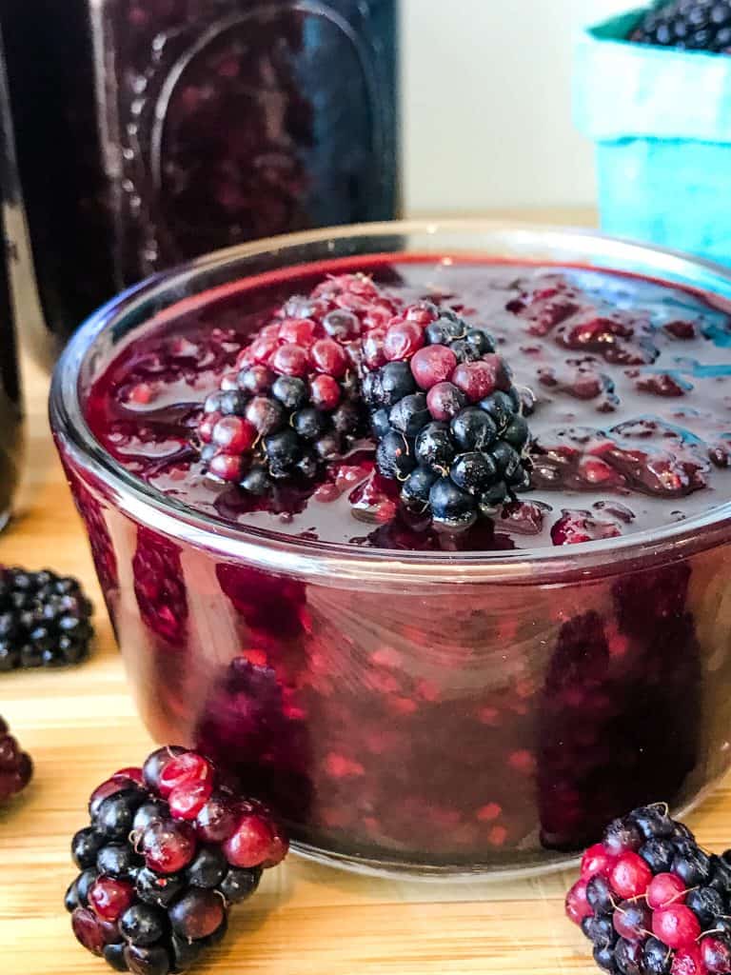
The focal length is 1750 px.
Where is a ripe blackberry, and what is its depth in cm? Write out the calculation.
Position in the image: (445, 416)
Opposite edges: (406, 308), (479, 514)
Apparent size = √((479 − 406)² + (514 − 308)²) = 219 px
Actual size ≈ 2.6 cm
Depth = focal length × actual size / apparent size = 1750 × 2.6 / 219 = 20.8 cm
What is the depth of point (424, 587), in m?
0.19
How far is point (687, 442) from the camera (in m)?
0.22
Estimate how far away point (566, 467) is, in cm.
21.6
